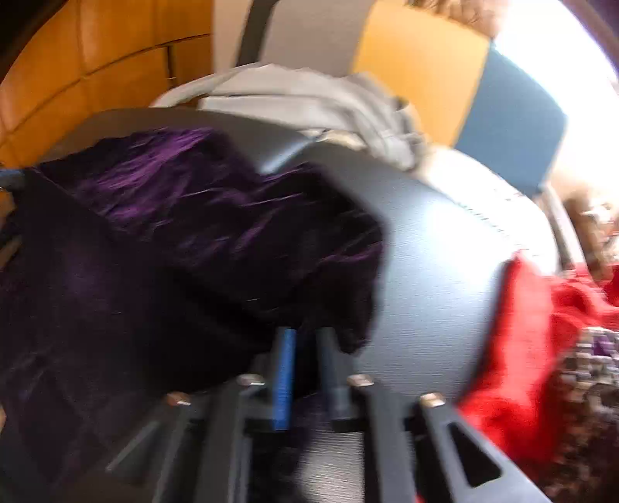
From the viewpoint of this photo, point (492, 378) is 0.123 meters away.
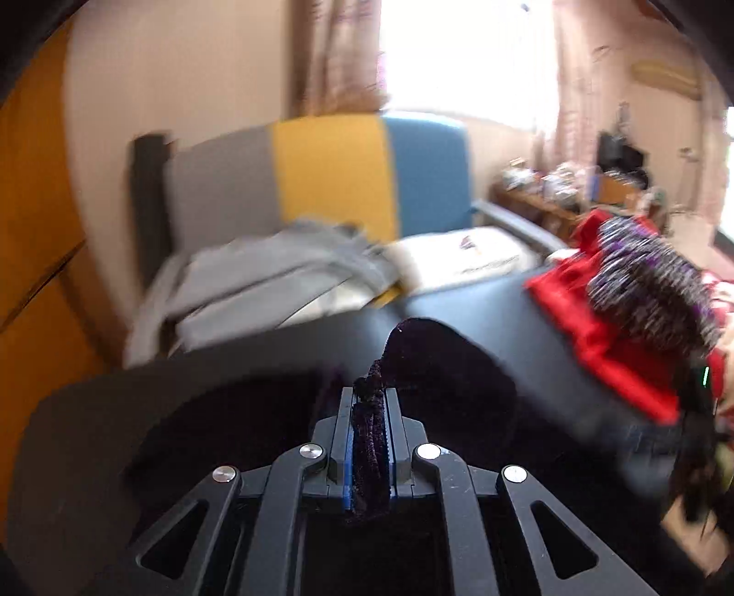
From the viewpoint of this photo, point (428, 187) is 0.929 meters away.
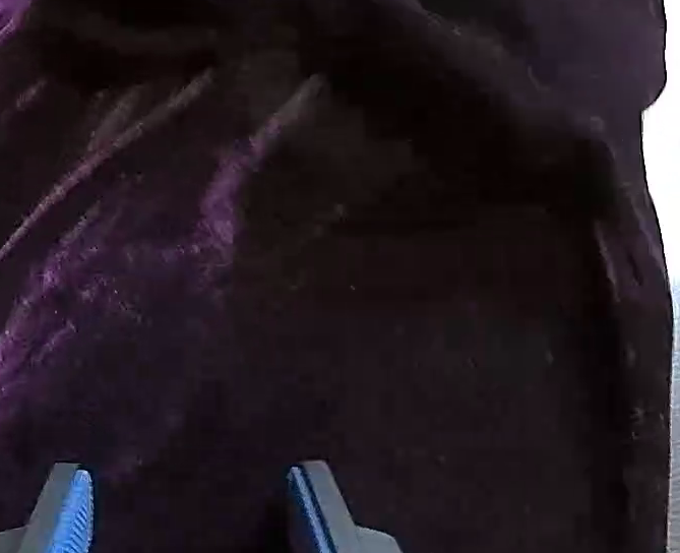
From the viewpoint of this photo, point (410, 484) is 0.132 meters away.
